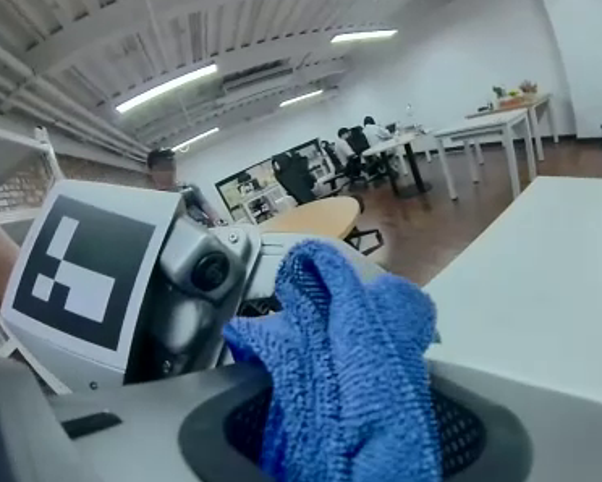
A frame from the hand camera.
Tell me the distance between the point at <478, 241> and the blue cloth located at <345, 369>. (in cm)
The distance separating the point at <478, 241> and the blue cloth located at <345, 369> is roughly 50.7 cm.
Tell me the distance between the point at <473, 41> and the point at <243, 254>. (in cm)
The distance separating the point at <473, 41> and the point at <243, 254> is roughly 468.1 cm.
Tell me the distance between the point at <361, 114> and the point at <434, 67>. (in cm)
The distance separating the point at <361, 114> and the point at <434, 67> is roughly 191.3 cm.
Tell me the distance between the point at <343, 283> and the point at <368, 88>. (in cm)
The distance separating the point at <343, 283> and the point at <368, 88> is roughly 595.1 cm.
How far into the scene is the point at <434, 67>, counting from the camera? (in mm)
From where the picture was taken, the point at <434, 67> is about 3260 mm away.
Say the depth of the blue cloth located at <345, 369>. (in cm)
The camera sees the blue cloth located at <345, 369> at a depth of 6.6 cm.
